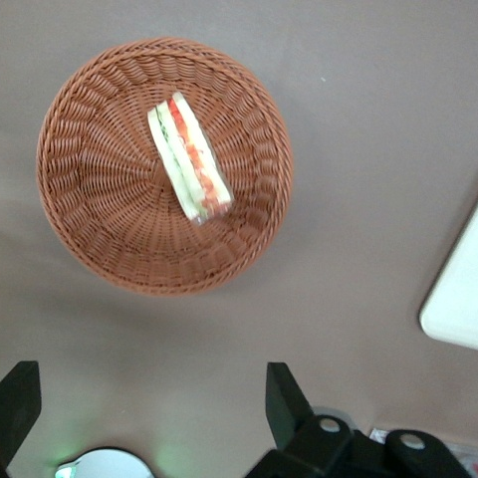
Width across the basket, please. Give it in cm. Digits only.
29.0
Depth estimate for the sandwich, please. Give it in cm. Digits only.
39.3
